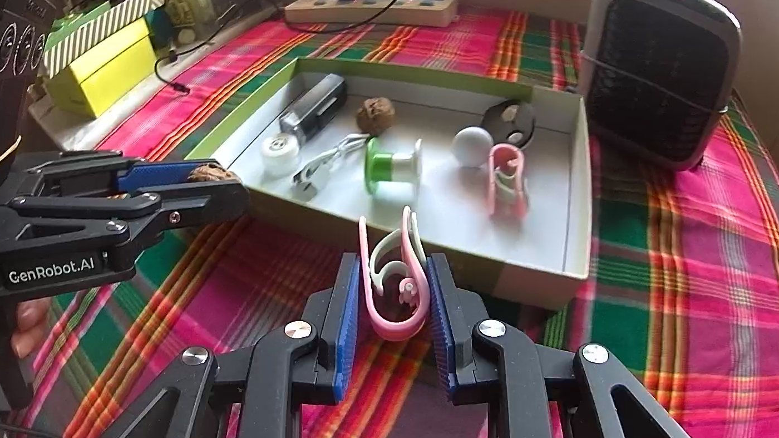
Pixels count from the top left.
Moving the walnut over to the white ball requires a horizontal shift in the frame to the right.
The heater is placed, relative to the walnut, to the right in this shot.
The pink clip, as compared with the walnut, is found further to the right in the image.
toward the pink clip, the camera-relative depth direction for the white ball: closer
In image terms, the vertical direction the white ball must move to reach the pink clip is down.
